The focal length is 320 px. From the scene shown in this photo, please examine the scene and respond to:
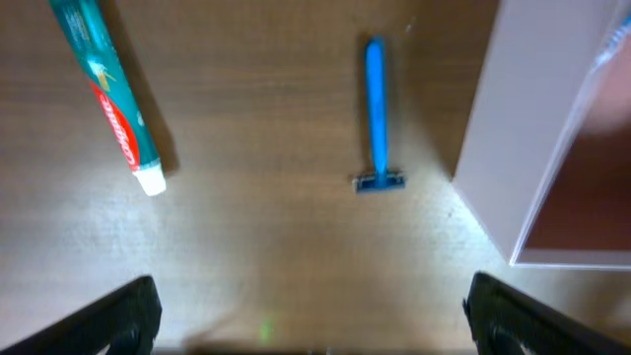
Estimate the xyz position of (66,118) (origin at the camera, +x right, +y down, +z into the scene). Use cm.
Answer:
(-19.0, -4.5, 24.2)

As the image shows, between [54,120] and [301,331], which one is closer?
[54,120]

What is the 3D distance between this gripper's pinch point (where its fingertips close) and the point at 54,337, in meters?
0.060

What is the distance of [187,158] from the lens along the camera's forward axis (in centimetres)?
25.8

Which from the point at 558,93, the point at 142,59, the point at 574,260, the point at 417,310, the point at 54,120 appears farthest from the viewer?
the point at 417,310

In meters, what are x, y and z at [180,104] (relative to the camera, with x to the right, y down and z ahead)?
(-0.100, -0.055, 0.236)

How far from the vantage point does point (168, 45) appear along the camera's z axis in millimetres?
216

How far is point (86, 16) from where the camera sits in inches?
7.74

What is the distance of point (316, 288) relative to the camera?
0.331m

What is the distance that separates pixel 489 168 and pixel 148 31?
0.243 metres

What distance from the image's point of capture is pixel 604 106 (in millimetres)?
235

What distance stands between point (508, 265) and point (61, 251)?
0.440 m

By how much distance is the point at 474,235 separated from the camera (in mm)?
296

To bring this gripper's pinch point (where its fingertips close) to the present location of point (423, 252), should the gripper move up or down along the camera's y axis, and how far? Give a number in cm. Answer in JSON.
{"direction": "down", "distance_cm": 3.8}

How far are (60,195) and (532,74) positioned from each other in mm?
361

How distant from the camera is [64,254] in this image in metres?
0.310

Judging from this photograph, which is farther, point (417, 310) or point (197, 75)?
point (417, 310)

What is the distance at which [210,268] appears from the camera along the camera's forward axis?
12.54 inches

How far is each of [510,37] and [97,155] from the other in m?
0.307

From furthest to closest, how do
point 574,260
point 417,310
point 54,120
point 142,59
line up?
point 417,310 → point 54,120 → point 142,59 → point 574,260

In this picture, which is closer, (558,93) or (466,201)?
(558,93)

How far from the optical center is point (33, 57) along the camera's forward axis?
0.722 feet

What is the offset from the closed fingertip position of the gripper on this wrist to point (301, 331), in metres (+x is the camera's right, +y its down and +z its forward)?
(-0.016, 0.143, 0.271)

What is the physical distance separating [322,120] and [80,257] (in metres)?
0.276

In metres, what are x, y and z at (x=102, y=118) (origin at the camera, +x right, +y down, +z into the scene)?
(-0.163, -0.045, 0.242)

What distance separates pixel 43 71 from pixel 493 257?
0.406 metres

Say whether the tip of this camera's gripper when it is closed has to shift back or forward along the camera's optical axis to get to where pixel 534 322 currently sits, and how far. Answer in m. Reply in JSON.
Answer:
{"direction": "back", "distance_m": 0.028}
